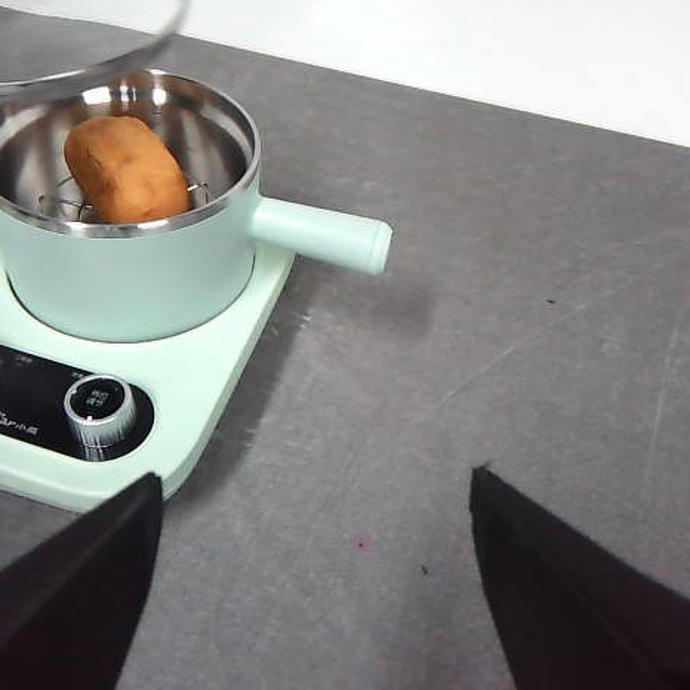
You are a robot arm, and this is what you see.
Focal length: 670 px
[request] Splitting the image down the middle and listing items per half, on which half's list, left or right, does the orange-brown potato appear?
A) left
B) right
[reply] A)
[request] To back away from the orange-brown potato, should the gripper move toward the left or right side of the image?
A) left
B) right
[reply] B)
